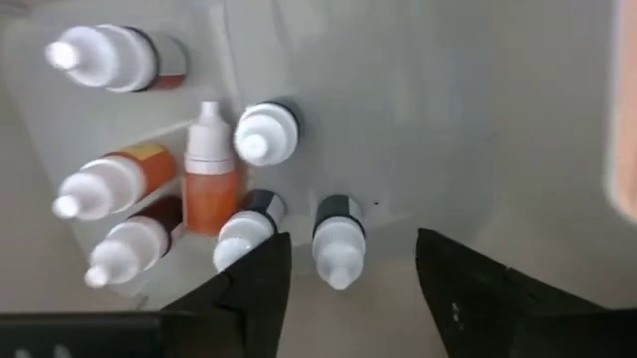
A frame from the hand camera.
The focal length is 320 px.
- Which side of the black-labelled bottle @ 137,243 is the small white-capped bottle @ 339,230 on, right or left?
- right
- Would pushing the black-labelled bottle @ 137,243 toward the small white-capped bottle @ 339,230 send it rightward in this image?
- yes
